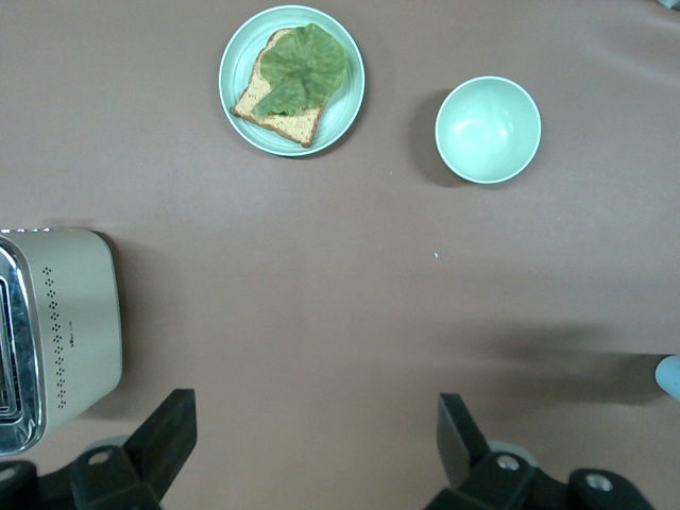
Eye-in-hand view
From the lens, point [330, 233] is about 59.9 cm away.
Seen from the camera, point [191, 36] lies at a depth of 58.0 cm.
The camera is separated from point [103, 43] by 58.4 cm.
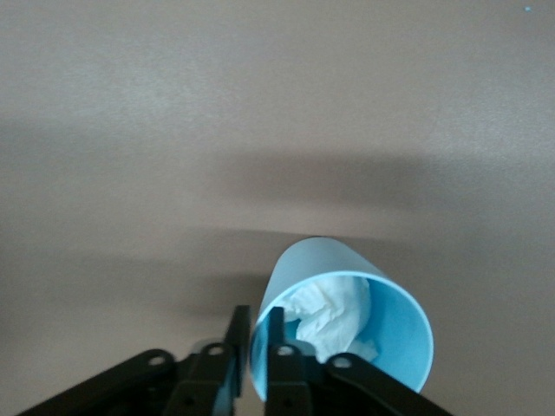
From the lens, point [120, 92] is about 19.2 cm away.
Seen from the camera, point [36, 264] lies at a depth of 21.3 cm.
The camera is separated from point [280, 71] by 19.2 cm.
